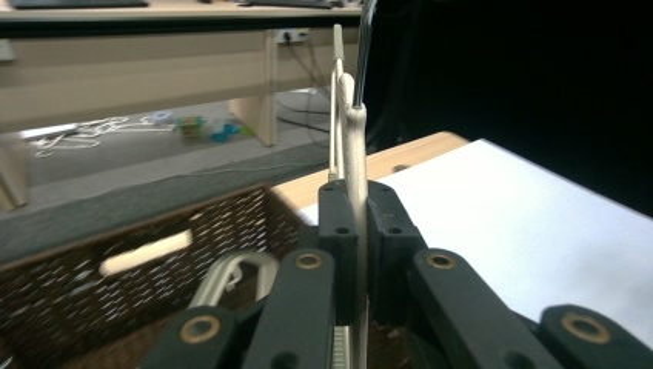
Question: What's the range from the camera to pixel (207, 259) in inches?
Answer: ~14.8 inches.

Question: Could you tell me how far apart the thin pale bar @ (354, 168) and pixel (308, 172) really are in inches?
Answer: ~65.7 inches.

Question: Which sits in front relative to the camera, the thin pale bar @ (354, 168) or pixel (550, 143)?
Answer: The thin pale bar @ (354, 168).

Question: what depth is pixel (544, 143) at
Answer in inches.
Answer: ~43.9 inches.

